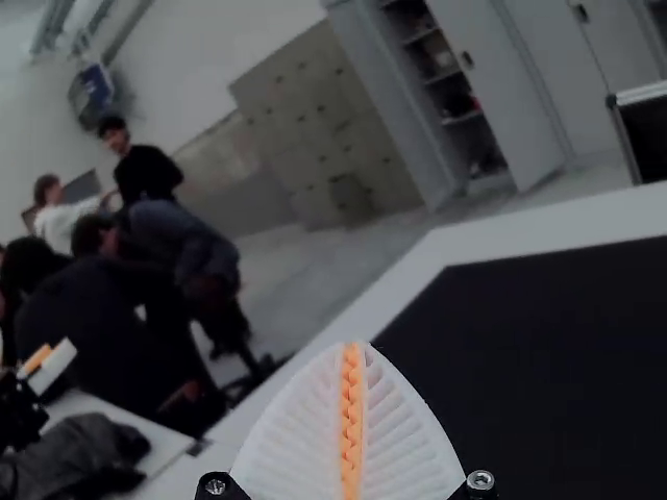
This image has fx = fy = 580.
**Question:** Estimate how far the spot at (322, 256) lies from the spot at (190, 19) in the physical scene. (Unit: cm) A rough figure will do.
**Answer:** 297cm

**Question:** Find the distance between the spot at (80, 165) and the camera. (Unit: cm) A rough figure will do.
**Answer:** 682cm

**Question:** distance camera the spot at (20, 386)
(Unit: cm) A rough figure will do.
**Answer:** 39cm

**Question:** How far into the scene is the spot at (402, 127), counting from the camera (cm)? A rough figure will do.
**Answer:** 405cm

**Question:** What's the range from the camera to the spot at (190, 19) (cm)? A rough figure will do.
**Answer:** 543cm

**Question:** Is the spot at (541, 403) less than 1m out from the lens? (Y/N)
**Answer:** Y

